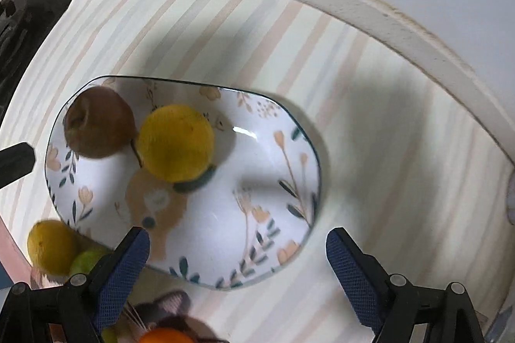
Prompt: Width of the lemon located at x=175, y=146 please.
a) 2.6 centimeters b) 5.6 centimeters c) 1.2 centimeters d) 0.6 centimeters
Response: b)

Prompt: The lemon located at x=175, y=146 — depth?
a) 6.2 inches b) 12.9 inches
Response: a)

